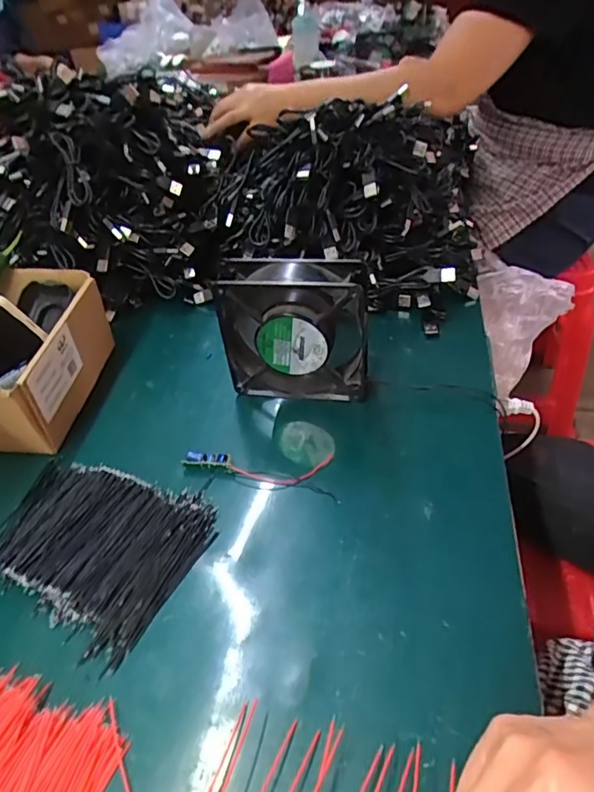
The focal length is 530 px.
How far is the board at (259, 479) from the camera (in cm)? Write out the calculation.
Edge pixels: (184, 467), (332, 494)
True size ≈ 12.1 cm
Size in the image = sqrt((332 - 184)^2 + (494 - 467)^2) = 150 px
Depth = focal length * true size / size in the image = 530 * 12.1 / 150 = 42.8 cm
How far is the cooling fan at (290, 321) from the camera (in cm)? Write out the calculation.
Edge pixels: (219, 329), (367, 329)
True size ≈ 12.8 cm
Size in the image = 367 - 219 = 148 px
Depth = focal length * true size / size in the image = 530 * 12.8 / 148 = 45.8 cm
